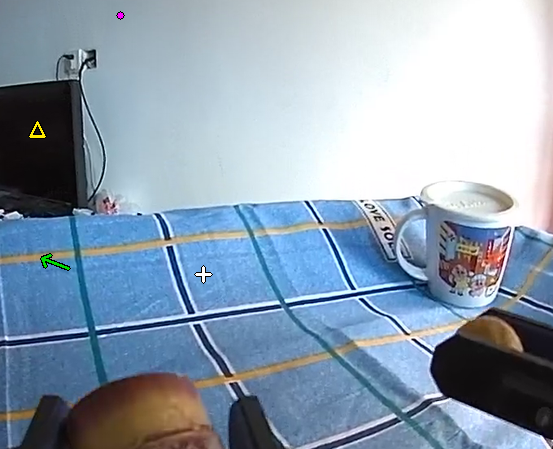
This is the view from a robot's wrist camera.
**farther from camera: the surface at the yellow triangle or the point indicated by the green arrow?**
The surface at the yellow triangle is farther.

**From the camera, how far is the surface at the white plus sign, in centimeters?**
40.2 cm from the camera.

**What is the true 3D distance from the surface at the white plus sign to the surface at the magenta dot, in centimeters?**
Roughly 140.1 cm in a straight line.

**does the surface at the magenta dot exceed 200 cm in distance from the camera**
no

